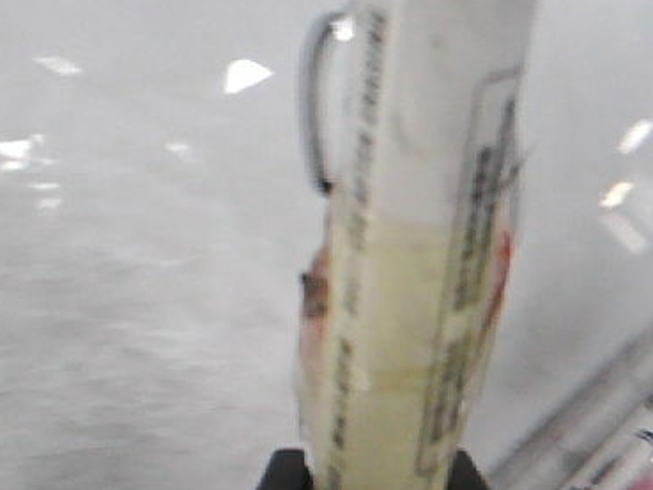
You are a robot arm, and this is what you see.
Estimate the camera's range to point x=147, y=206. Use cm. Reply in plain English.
About 17.3 cm.
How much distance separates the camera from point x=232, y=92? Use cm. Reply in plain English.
Around 18.5 cm.
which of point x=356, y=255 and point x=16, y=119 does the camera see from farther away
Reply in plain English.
Point x=16, y=119, I'd say.
